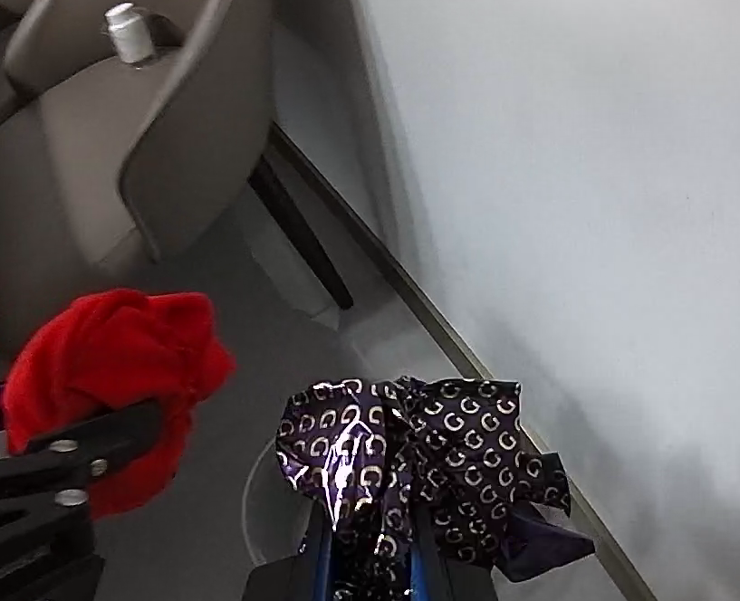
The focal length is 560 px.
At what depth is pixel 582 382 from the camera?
1.780 ft

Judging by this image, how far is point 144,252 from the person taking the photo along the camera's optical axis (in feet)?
1.804

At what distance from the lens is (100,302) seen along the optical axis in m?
0.169

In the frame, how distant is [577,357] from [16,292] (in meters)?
0.593

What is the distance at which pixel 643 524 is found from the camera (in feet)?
1.812

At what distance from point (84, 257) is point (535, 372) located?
52.3 cm

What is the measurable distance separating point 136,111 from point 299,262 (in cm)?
48.1

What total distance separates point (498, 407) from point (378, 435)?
0.109 feet

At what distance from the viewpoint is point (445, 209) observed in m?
0.639

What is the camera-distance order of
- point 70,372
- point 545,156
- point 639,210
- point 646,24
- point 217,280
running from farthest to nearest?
point 217,280, point 545,156, point 639,210, point 646,24, point 70,372

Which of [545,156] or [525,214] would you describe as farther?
[525,214]

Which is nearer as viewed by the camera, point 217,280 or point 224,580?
point 224,580

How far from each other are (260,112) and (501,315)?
364 millimetres

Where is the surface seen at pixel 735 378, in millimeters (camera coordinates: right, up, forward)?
(250, -45, 320)

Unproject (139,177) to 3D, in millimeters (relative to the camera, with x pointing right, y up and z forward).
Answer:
(-211, 119, 481)

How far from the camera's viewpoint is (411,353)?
926 mm

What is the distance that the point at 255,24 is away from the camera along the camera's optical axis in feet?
1.624

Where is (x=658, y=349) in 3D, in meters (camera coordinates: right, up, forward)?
(0.225, -0.032, 0.394)

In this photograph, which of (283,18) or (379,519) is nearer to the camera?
(379,519)

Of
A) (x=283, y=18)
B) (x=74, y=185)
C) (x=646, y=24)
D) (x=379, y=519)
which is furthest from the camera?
(x=283, y=18)

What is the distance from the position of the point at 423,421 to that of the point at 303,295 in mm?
900

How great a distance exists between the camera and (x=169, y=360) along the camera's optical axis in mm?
181

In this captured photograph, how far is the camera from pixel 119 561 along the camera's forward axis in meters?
0.786
